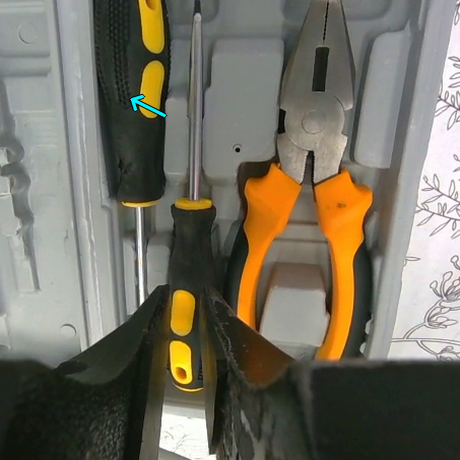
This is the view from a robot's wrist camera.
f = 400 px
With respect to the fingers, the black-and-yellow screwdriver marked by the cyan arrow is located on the left.
